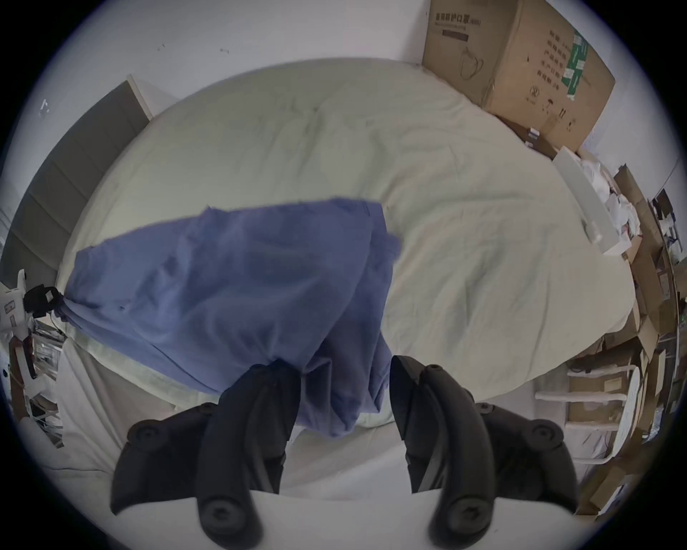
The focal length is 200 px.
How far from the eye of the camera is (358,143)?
0.237 meters

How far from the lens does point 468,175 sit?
22.3cm

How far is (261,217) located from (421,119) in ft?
1.046

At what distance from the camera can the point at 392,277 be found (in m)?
0.170

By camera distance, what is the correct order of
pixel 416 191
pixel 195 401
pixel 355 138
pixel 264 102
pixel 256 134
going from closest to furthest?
1. pixel 195 401
2. pixel 416 191
3. pixel 355 138
4. pixel 256 134
5. pixel 264 102

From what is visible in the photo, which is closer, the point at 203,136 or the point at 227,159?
the point at 227,159

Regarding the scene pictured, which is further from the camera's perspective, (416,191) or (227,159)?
(227,159)

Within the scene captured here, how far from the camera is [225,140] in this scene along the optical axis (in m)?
0.268

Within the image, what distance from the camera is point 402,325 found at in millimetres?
156

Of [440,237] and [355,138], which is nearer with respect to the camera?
[440,237]

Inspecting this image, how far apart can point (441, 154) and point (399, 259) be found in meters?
0.192

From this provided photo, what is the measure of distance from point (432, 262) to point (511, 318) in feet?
0.341

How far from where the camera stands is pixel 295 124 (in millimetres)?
265

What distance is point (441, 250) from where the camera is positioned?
0.591ft

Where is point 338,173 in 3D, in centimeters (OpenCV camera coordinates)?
(-0.5, -11.7, 21.5)

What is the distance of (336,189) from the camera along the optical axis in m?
0.206

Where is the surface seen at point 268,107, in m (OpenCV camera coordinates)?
(-0.155, -0.347, 0.308)

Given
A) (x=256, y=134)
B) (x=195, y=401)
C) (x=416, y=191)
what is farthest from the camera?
(x=256, y=134)

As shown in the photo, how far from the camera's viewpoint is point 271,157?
0.233m

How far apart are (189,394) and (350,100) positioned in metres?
0.514

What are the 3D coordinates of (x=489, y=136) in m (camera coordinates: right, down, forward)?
(0.297, -0.282, 0.278)

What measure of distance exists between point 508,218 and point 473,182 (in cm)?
6.7

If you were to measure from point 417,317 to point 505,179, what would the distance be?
275mm
